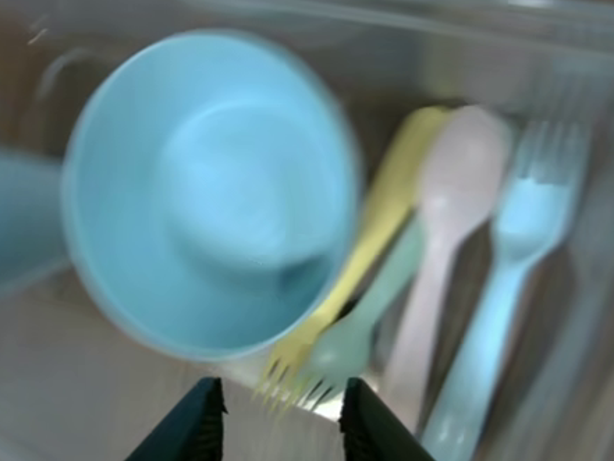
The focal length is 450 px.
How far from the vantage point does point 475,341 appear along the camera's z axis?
20.5 cm

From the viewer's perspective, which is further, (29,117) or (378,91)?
(29,117)

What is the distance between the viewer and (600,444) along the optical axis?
195mm

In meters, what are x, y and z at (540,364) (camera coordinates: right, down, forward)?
(0.101, 0.058, 0.198)

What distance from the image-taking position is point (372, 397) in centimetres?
8.0

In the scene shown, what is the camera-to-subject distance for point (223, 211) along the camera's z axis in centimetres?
22.1

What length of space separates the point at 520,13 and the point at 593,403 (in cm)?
16.5

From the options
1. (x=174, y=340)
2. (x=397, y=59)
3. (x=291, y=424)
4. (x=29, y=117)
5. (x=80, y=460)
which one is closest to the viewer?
(x=174, y=340)

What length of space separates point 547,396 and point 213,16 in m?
0.236

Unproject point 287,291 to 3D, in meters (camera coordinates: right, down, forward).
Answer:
(-0.009, 0.028, 0.204)

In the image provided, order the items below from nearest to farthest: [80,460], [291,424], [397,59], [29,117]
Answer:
[397,59] < [291,424] < [29,117] < [80,460]

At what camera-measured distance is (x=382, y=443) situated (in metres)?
0.065

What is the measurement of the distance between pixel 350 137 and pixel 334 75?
0.029 m

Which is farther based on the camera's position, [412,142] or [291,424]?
[291,424]

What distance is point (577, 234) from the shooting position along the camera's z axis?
0.621 feet

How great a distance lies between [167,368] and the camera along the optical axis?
25.6 centimetres

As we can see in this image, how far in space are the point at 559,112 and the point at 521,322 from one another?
0.089 m

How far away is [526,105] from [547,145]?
19 millimetres

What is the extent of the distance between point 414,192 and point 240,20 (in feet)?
0.389

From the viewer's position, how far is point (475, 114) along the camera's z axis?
0.191 meters

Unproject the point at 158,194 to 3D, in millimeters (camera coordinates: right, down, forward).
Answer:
(-72, -18, 216)

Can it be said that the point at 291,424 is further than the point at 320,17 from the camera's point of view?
Yes

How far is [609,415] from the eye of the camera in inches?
7.61
